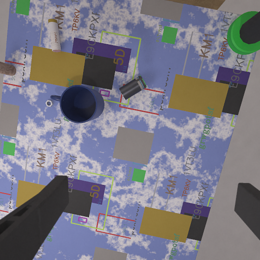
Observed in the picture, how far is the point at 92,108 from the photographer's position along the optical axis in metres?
0.46

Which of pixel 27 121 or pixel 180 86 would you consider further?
pixel 27 121

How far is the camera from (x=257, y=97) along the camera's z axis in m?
1.33

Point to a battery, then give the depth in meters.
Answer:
(132, 87), 0.418 meters

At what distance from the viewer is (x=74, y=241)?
0.52m

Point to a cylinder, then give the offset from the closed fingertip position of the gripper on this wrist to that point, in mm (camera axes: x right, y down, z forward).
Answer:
(7, 69), offset (-310, -185, 323)

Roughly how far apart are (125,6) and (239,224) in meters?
1.79

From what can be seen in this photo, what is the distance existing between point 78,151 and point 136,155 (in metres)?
0.16

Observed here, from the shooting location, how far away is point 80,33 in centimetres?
43.7

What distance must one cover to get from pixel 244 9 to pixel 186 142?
4.445ft

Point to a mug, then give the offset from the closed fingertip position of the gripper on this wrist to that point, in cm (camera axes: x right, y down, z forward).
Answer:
(80,103), offset (-14.1, -10.6, 35.5)

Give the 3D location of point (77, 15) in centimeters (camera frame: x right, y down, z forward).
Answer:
(-12.8, -28.1, 43.1)

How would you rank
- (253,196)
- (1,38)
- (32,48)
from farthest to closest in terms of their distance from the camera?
1. (1,38)
2. (32,48)
3. (253,196)

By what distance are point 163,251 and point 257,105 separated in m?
1.32

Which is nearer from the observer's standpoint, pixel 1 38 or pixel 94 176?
pixel 94 176

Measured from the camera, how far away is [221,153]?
465 millimetres

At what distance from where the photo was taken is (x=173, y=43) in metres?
0.43

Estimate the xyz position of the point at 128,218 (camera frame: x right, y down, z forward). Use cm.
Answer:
(-0.3, 25.3, 50.4)

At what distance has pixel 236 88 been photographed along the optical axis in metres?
0.44

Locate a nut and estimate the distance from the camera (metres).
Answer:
(47, 102), 0.461 metres

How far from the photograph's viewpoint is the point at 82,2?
0.43 metres
